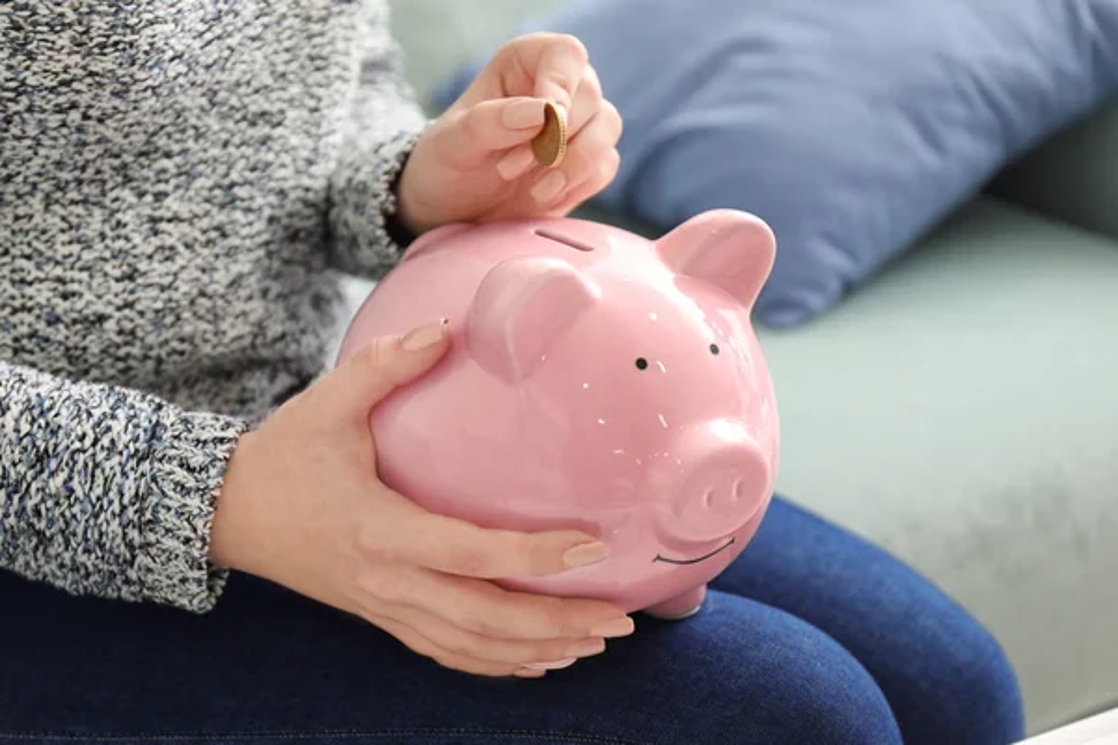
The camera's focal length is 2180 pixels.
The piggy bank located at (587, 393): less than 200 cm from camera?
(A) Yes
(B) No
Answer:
A
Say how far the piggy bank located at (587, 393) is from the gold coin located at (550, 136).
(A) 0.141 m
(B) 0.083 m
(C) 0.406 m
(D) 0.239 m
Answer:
A
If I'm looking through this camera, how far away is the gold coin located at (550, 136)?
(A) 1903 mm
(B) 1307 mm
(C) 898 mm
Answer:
C
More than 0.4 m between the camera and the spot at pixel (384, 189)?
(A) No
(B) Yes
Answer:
B
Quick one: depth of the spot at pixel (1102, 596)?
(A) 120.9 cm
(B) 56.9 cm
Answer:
A
